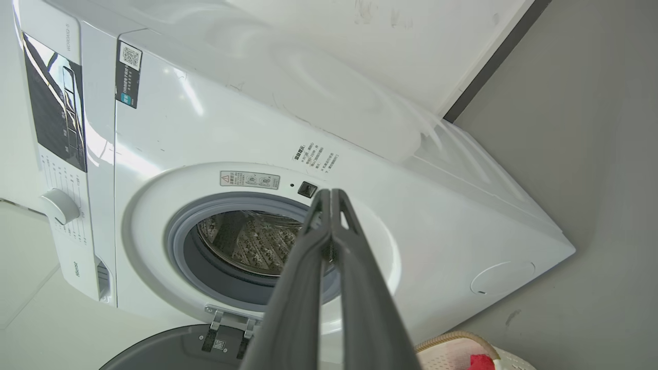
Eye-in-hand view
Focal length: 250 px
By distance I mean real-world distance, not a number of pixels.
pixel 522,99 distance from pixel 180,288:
96.0 centimetres
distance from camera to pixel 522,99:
67.2 centimetres
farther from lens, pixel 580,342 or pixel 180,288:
Pixel 180,288
